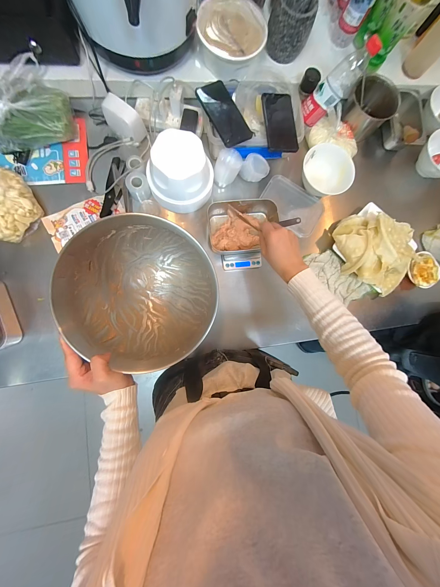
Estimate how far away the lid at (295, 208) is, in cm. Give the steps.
Edges: (264, 189), (317, 224)
True size: about 18.3 cm
Apparent size = sqrt((317 - 264)^2 + (224 - 189)^2) = 64 px
Focal length: about 230 px
Depth = focal length * true size / apparent size = 230 * 18.3 / 64 = 65.8 cm
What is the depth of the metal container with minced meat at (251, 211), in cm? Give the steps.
Edges: (207, 221), (278, 221)
True size: about 18.5 cm
Apparent size = 278 - 207 = 71 px
Depth = focal length * true size / apparent size = 230 * 18.5 / 71 = 59.9 cm
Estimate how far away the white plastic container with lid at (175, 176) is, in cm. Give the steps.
Edges: (178, 129), (178, 213)
True size: about 20.6 cm
Apparent size = 213 - 129 = 84 px
Depth = focal length * true size / apparent size = 230 * 20.6 / 84 = 56.4 cm
